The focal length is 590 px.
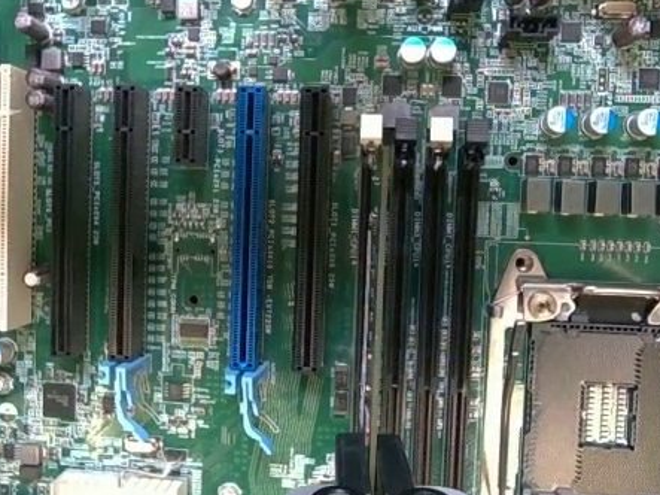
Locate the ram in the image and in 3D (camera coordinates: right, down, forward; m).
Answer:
(371,315), at (0.014, 0.022, 0.192)

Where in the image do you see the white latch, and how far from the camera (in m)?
[371,131], 0.172 m

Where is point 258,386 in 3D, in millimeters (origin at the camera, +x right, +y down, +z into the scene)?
(-24, 46, 194)

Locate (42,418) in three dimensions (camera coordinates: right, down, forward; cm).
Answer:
(-10.1, 6.0, 20.5)

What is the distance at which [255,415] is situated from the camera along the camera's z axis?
190 millimetres

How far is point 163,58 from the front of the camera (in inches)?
7.63

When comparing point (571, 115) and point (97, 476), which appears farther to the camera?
point (97, 476)

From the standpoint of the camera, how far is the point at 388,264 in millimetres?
190

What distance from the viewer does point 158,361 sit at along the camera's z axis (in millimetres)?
201

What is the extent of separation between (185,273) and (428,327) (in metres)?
0.083

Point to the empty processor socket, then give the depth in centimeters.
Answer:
(608, 410), 18.8 centimeters

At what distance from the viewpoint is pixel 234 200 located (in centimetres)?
18.8

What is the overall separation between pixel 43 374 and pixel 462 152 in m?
0.161

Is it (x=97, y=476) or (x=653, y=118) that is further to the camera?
(x=97, y=476)

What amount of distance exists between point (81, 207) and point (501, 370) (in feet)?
0.486

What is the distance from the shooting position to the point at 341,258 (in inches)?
7.60

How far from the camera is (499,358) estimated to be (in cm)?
19.0

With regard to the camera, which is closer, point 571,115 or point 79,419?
point 571,115

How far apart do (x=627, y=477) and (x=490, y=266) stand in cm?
8.0

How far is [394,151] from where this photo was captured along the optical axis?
185mm
